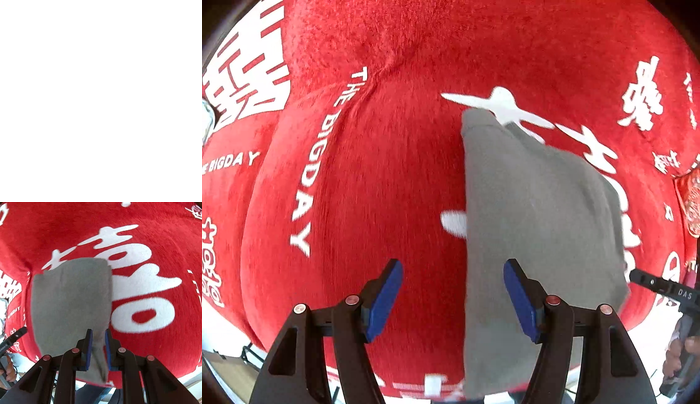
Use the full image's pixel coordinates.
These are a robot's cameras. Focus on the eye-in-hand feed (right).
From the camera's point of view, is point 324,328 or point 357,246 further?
point 357,246

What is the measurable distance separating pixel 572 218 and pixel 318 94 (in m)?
0.456

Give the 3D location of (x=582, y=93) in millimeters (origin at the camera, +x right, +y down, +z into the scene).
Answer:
(282, -256, 286)

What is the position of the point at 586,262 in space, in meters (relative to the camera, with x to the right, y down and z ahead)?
(0.162, 0.060, 0.185)

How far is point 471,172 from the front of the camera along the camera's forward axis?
212 millimetres

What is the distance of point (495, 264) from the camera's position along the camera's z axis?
0.175 m

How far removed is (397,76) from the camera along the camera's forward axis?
0.849 feet

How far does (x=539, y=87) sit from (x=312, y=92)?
447 millimetres

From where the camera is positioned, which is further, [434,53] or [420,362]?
[434,53]

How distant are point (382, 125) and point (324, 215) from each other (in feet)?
0.477

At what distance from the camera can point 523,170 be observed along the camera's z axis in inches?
8.53

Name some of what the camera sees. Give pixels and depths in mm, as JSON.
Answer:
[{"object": "cloth", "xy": [538, 205], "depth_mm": 198}]

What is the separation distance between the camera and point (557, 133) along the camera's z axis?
0.308 m

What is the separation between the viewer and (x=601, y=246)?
7.71 inches

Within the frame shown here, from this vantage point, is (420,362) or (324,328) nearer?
(324,328)

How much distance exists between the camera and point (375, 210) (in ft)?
0.692

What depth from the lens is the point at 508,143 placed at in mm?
228

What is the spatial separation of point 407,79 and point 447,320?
357 millimetres
